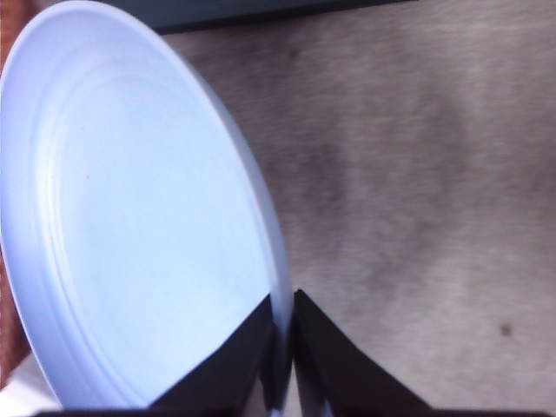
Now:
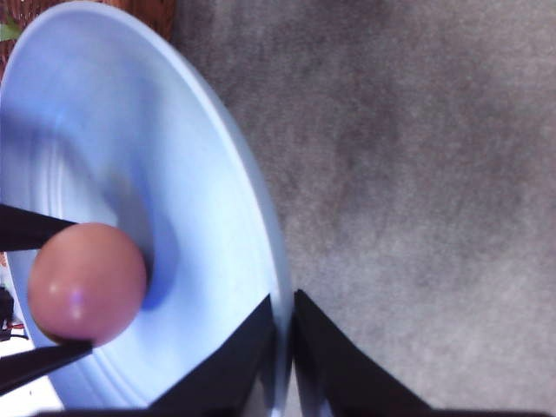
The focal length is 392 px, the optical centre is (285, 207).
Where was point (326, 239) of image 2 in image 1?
hidden
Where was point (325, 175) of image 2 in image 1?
hidden
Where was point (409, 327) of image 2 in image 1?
hidden
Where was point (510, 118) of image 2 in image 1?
[364, 168]
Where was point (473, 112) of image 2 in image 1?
[337, 165]
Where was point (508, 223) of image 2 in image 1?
[376, 257]
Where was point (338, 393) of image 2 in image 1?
on the gripper
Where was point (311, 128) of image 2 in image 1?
hidden
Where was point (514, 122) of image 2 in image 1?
[368, 171]
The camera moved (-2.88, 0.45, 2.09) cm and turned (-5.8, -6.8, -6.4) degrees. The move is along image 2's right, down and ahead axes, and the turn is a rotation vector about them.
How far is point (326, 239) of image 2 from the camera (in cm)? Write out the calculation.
Match in image 1: hidden, so can't triangulate
Depth by eye: about 21.8 cm
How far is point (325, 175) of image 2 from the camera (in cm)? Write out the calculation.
Match in image 1: hidden, so can't triangulate
Depth by eye: about 21.8 cm
